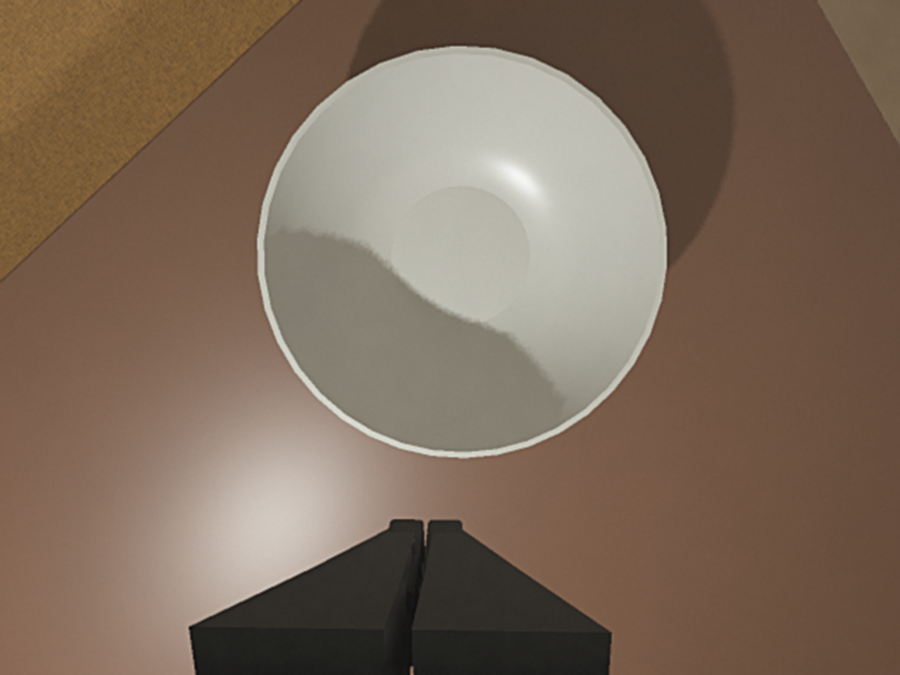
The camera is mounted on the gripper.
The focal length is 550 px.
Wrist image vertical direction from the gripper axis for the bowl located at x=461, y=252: Up.
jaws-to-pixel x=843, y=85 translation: Right: 0.211m / up: 0.144m / forward: 0.210m.
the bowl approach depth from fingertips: 0.204m.
